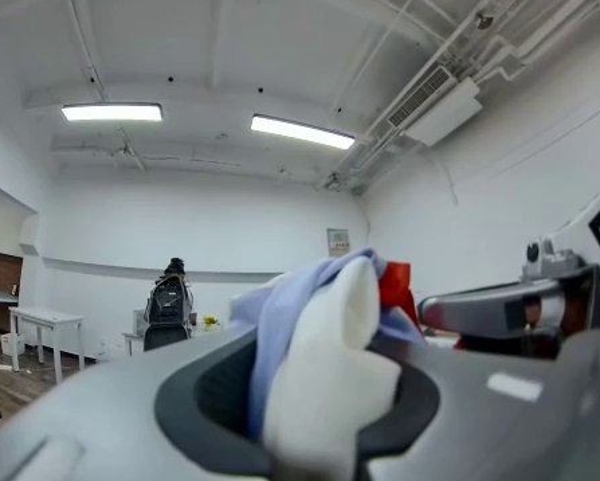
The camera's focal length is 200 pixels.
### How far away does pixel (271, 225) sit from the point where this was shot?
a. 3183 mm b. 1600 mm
a

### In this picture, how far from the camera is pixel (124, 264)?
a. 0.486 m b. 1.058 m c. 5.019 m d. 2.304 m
d

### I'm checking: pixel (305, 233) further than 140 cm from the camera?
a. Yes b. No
a

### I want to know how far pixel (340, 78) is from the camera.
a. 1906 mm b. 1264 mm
a

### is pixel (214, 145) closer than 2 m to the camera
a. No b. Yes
a

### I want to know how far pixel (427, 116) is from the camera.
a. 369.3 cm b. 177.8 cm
b

